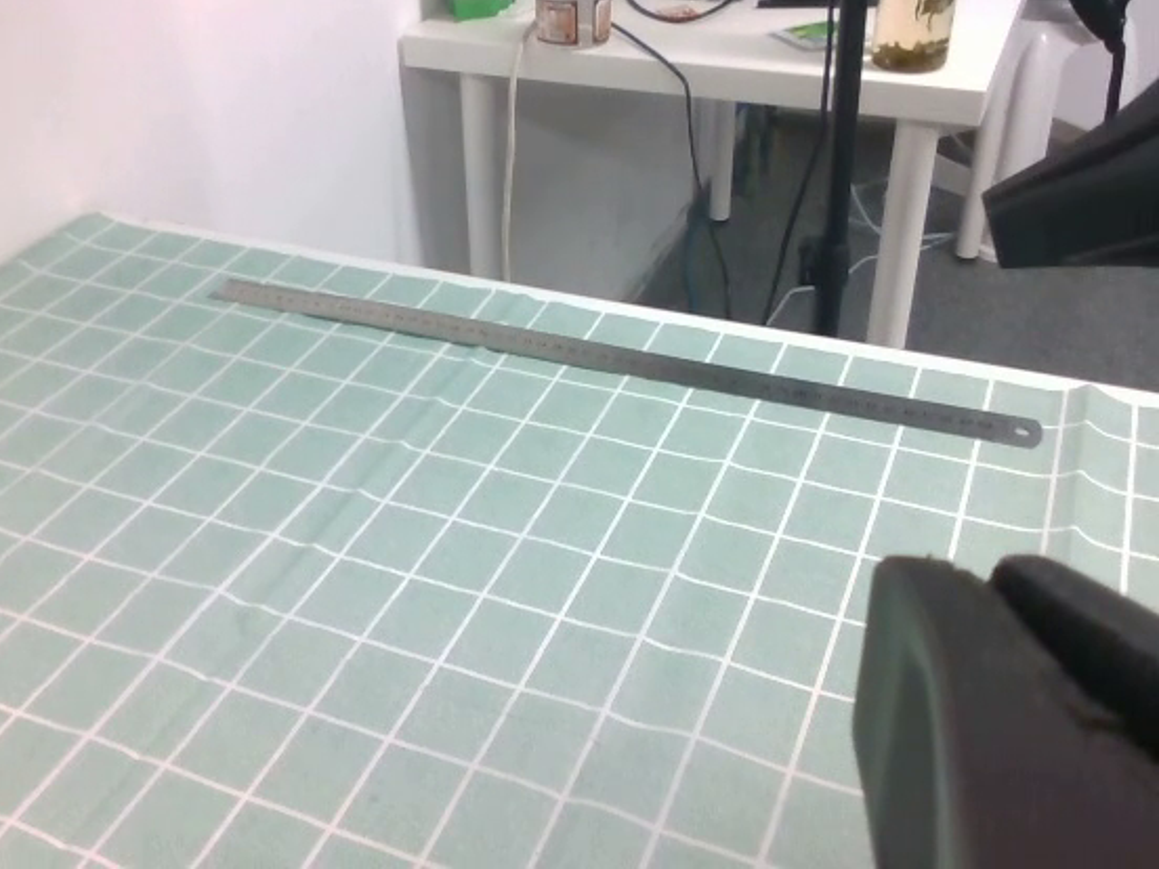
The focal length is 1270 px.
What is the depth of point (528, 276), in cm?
175.2
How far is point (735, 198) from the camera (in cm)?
264.6
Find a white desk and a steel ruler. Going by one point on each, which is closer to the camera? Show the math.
White desk: pixel (719, 61), depth ≈ 128.7 cm
Steel ruler: pixel (635, 355), depth ≈ 78.0 cm
Compare the depths: 78.0 < 128.7
Answer: steel ruler
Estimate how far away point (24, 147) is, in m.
0.929
